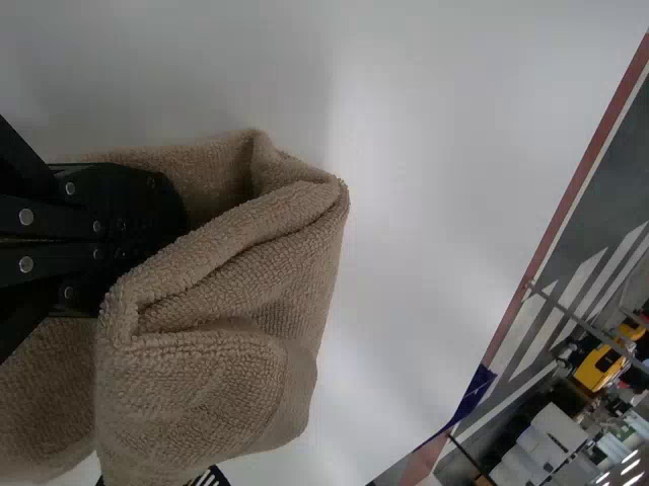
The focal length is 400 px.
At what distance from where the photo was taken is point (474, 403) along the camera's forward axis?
226.8cm

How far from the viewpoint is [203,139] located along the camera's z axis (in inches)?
7.59

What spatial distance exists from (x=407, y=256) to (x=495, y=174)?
0.368 feet

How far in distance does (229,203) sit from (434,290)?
291mm

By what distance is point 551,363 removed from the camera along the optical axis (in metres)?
6.441

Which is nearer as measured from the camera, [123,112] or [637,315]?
[123,112]

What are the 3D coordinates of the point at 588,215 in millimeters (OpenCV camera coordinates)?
(2232, -203, 3326)

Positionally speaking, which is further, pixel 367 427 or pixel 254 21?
pixel 367 427

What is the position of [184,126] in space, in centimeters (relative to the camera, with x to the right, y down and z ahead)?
(-6.5, -5.3, 18.4)

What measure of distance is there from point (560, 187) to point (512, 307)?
345.4 centimetres

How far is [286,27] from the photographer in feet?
0.606

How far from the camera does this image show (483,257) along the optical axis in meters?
0.459

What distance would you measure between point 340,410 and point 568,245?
3667 mm

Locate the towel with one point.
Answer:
[244, 294]

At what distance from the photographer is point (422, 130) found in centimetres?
27.9

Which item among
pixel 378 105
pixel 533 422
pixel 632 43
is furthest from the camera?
pixel 533 422

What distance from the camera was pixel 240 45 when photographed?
6.99 inches

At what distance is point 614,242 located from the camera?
4.314 meters
